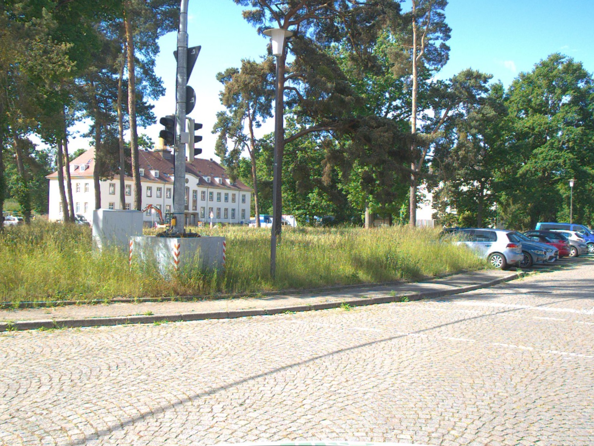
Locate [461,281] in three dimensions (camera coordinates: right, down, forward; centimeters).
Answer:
(441, 149, 1610)

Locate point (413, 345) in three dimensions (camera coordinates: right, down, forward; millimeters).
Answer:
(1479, 1480, 7595)

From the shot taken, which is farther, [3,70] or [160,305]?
[3,70]

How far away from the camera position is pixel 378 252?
15.8 meters

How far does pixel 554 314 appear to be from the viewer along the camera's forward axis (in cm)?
1055

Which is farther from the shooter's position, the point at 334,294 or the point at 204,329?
the point at 334,294

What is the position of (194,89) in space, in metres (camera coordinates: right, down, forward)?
(-2.16, -2.68, 12.64)

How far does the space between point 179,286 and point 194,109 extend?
3665mm

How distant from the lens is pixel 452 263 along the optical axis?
1862 cm

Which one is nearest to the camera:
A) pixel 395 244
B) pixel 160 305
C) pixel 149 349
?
pixel 149 349

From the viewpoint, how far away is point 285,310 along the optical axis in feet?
35.7

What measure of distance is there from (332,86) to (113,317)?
16.0 m

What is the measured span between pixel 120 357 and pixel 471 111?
67941 millimetres

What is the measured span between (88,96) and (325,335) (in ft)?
179

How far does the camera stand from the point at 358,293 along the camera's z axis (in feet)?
42.5

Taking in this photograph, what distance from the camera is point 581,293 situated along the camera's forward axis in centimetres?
1396

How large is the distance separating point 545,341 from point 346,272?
22.2 feet

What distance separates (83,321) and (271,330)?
297 centimetres

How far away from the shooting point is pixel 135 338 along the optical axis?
25.7 ft

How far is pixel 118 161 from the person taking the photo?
61246 mm

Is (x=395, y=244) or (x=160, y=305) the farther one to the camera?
(x=395, y=244)

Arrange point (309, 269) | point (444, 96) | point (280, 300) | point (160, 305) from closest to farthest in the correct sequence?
point (160, 305), point (280, 300), point (309, 269), point (444, 96)

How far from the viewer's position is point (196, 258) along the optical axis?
1166 cm
